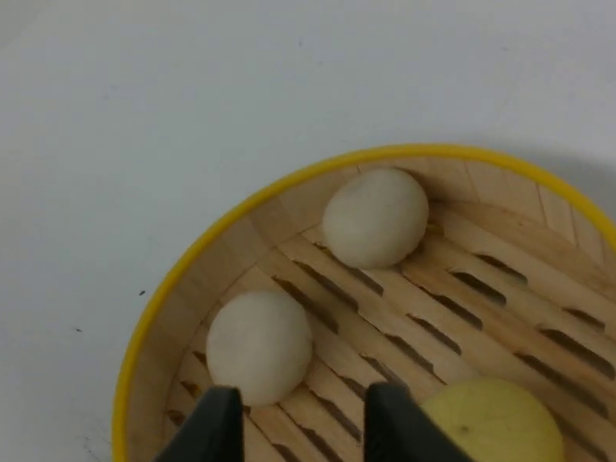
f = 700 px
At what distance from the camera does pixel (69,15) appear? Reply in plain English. By my estimate, pixel (69,15) is 0.78 meters from the camera.
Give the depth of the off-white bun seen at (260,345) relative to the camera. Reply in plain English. Relative to the camera, the off-white bun seen at (260,345) sits at a depth of 0.31 meters.
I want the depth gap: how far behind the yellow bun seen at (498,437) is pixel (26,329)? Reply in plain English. The depth of pixel (26,329) minus the depth of the yellow bun seen at (498,437) comes out to 0.22 meters.
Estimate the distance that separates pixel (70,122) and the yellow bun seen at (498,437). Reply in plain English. Straight-line distance, pixel (70,122) to the yellow bun seen at (498,437): 0.50 meters.
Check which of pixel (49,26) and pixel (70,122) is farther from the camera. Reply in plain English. Between pixel (49,26) and pixel (70,122), the object deeper in the scene is pixel (49,26).
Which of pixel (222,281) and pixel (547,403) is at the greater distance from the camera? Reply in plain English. From the camera's viewpoint, the farther of pixel (222,281) and pixel (547,403) is pixel (222,281).
